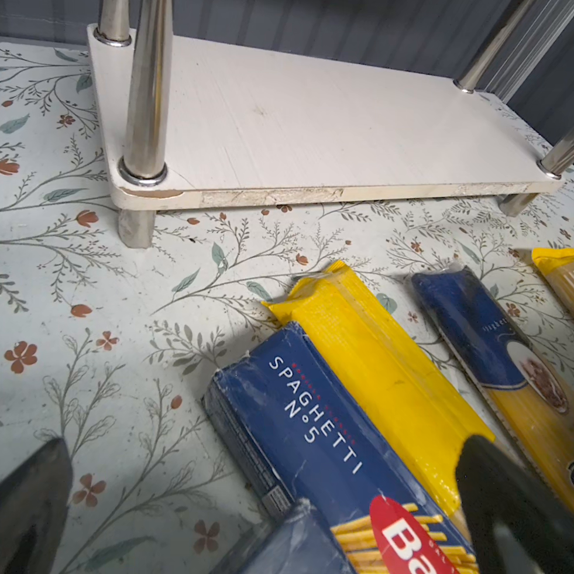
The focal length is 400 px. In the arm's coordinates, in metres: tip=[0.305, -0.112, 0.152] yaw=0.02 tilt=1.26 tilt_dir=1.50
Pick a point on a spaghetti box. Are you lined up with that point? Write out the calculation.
Spaghetti box: at (308, 449)
Going straight down, the gripper lands at: (182, 559)
Gap right in the picture: about 0.053 m
Gap up in the picture: about 0.038 m
Picture right, in the arm's axes = (cos(yaw), sin(yaw)) = (cos(0.02), sin(0.02)) = (1.000, 0.020)
Picture up, in the arm's axes = (-sin(yaw), cos(yaw)) = (-0.020, 1.000)
Move = gap right * picture right + gap up * picture up = 0.053 * (1.000, 0.020) + 0.038 * (-0.020, 1.000) = (0.052, 0.039) m
Goal = tip + move = (0.305, -0.112) + (0.052, 0.039) = (0.357, -0.073) m
Distance to move = sqrt(0.052^2 + 0.039^2) = 0.065 m
Lined up (within 0.02 m)? 0.065 >= 0.02, so no
